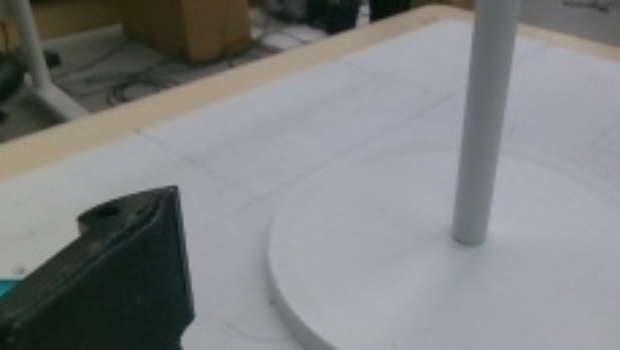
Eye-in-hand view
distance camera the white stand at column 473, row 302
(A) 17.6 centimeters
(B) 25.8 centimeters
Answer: B
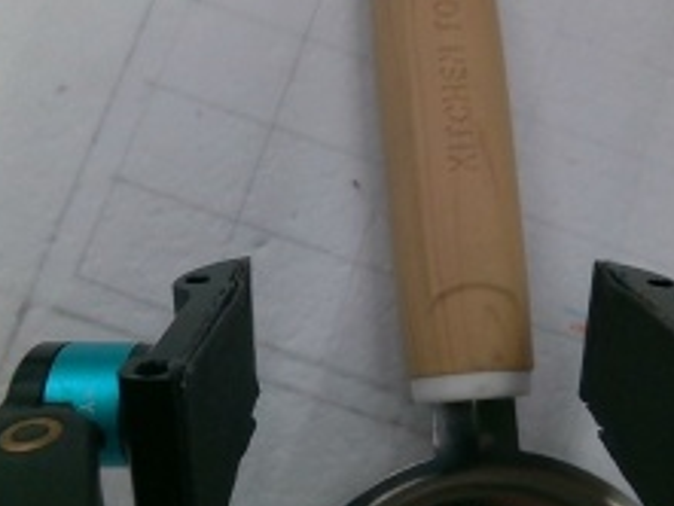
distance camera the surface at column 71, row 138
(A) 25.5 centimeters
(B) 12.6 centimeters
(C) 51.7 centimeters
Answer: B
